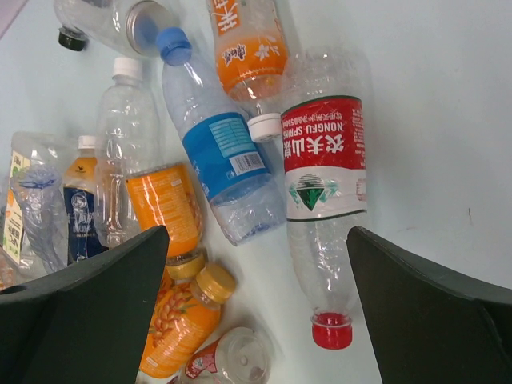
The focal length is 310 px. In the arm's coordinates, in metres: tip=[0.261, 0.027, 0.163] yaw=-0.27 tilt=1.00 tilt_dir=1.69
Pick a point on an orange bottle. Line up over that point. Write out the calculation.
Orange bottle: pixel (187, 315)
Spot straight below the gripper: (317, 218)
Gap right in the picture ≈ -0.132 m
Gap up in the picture ≈ -0.097 m
Picture right, in the arm's axes = (cos(yaw), sin(yaw)) = (cos(-0.27), sin(-0.27)) = (0.964, -0.267)
Picture up, in the arm's axes = (-sin(yaw), cos(yaw)) = (0.267, 0.964)
Move = gap right × picture right + gap up × picture up = -0.132 × (0.964, -0.267) + (-0.097) × (0.267, 0.964) = (-0.153, -0.058) m
Goal = tip + move = (0.261, 0.027) + (-0.153, -0.058) = (0.108, -0.031) m
Length of the move = √((-0.153)² + (-0.058)²) = 0.164 m
Lined up before the move (within 0.02 m)? 0.164 ≥ 0.02, so no
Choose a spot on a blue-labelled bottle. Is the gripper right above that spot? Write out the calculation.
Blue-labelled bottle: pixel (238, 186)
Spot straight below the gripper: (317, 218)
Gap right in the picture ≈ -0.068 m
Gap up in the picture ≈ 0.025 m
Picture right, in the arm's axes = (cos(yaw), sin(yaw)) = (cos(-0.27), sin(-0.27)) = (0.964, -0.267)
Picture up, in the arm's axes = (-sin(yaw), cos(yaw)) = (0.267, 0.964)
Move = gap right × picture right + gap up × picture up = -0.068 × (0.964, -0.267) + 0.025 × (0.267, 0.964) = (-0.059, 0.042) m
Goal = tip + move = (0.261, 0.027) + (-0.059, 0.042) = (0.202, 0.069) m
Length of the move = √((-0.059)² + 0.042²) = 0.072 m
Lined up (within 0.02 m)? 0.072 ≥ 0.02, so no
